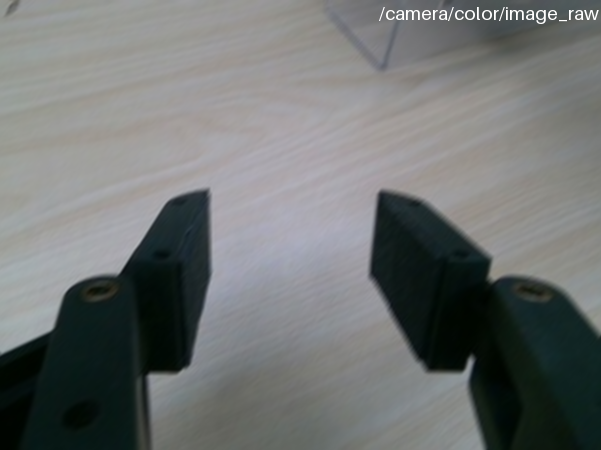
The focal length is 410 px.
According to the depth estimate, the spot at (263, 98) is 20 cm from the camera.
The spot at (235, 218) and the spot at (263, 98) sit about 7 cm from each other.
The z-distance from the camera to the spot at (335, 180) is 18 cm.
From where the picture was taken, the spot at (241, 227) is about 16 cm away.
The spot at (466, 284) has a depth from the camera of 8 cm.
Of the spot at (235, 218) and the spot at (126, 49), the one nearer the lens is the spot at (235, 218).
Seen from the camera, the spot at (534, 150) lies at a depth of 20 cm.
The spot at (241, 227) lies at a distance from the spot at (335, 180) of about 5 cm.
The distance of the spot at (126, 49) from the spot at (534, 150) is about 21 cm.
